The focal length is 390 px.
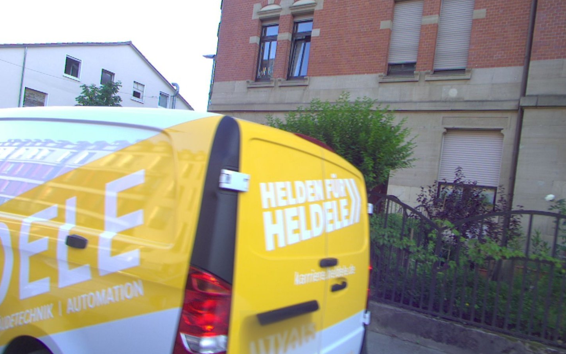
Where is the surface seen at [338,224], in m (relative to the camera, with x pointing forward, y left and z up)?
(2.25, -0.33, -0.27)

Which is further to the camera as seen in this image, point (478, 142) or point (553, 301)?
point (478, 142)

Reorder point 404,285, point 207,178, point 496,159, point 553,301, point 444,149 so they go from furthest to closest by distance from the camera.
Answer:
point 444,149 > point 496,159 > point 404,285 > point 553,301 > point 207,178

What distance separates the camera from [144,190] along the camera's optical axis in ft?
4.88

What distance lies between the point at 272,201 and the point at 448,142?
9876 mm

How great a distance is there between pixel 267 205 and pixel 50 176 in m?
1.22

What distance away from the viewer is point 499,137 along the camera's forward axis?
31.7 ft

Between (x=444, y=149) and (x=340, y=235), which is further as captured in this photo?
(x=444, y=149)

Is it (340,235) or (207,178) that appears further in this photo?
(340,235)

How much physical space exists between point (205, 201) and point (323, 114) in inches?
157

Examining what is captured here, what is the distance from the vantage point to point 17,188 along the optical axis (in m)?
2.18

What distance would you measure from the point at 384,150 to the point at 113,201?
3774mm

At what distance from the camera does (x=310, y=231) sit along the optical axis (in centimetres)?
196

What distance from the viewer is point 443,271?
5155 mm

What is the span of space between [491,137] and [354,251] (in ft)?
29.5

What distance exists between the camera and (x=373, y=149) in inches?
184

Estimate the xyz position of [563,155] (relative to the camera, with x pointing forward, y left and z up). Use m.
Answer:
(8.44, -6.34, 0.48)

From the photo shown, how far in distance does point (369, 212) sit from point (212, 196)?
5.08ft

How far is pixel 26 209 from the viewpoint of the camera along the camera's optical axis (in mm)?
2103

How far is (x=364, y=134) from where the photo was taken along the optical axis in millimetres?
4965

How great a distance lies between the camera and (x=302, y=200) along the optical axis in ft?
6.31

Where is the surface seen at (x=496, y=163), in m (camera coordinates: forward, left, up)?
(9.62, -5.44, 0.33)

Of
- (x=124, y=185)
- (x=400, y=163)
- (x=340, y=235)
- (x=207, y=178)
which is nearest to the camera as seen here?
(x=207, y=178)
